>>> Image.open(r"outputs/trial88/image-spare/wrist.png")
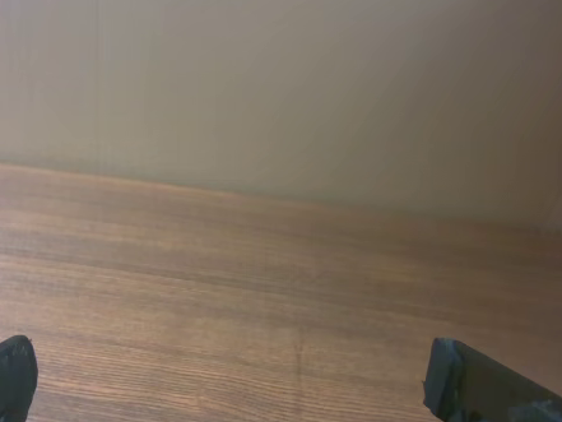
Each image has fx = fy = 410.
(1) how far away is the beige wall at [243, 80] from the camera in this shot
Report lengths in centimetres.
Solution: roughly 58.4 cm
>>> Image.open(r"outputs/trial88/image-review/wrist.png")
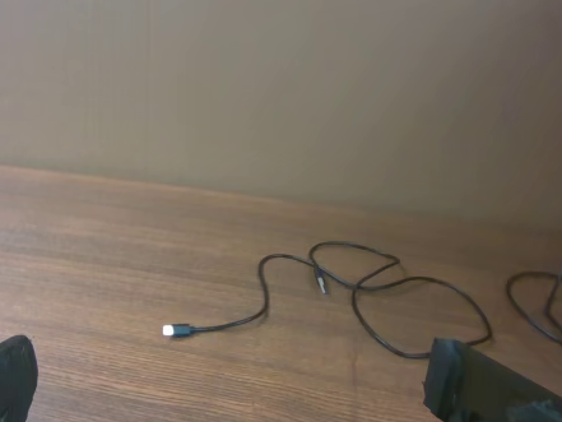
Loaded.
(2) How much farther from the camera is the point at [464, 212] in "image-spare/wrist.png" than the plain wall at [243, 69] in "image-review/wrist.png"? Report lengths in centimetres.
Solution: 11.0 cm
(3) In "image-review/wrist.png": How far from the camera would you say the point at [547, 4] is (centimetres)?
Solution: roughly 54.1 cm
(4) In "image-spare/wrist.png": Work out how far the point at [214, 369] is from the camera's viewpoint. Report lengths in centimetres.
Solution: roughly 32.7 cm
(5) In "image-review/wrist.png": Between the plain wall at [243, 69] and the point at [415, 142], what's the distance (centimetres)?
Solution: roughly 27.2 cm
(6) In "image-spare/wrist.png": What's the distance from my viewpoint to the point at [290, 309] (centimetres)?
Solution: roughly 41.1 cm
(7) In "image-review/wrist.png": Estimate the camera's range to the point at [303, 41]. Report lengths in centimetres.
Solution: roughly 56.5 cm
